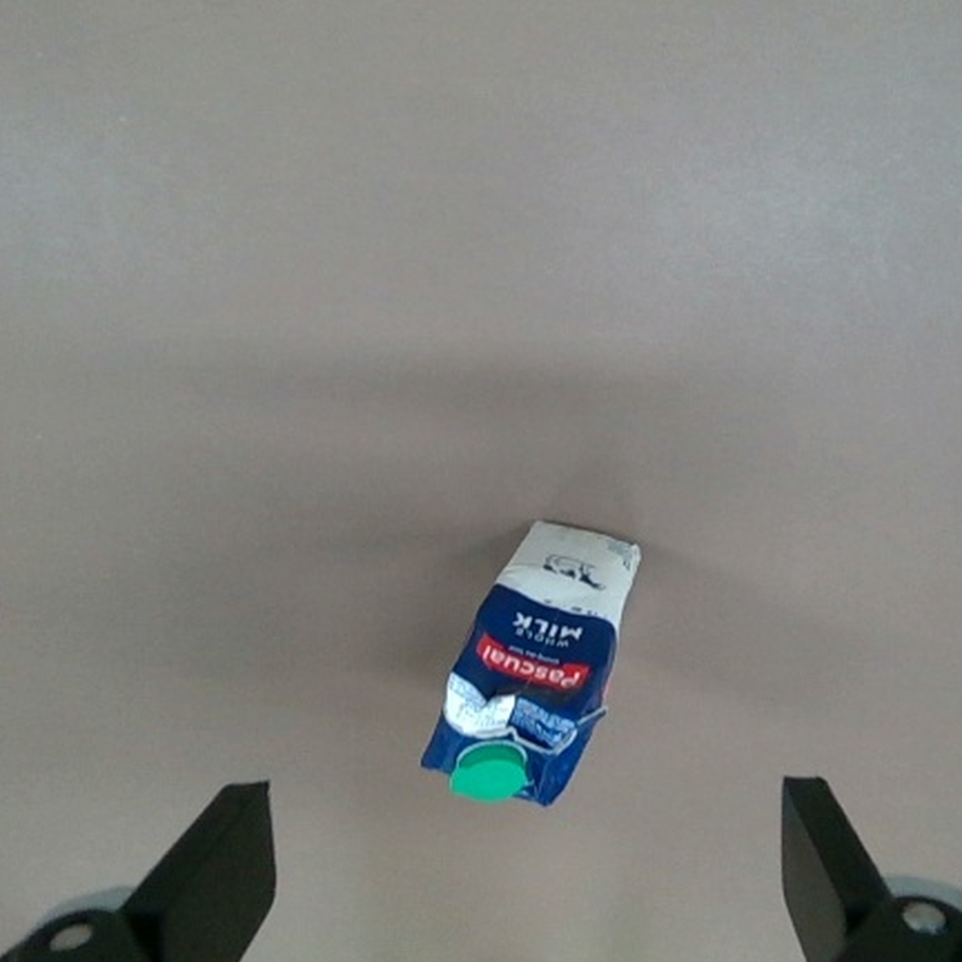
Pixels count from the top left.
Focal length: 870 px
Distance from the end of the fingers to the milk @ (537, 664), please.
Answer: about 26.1 cm
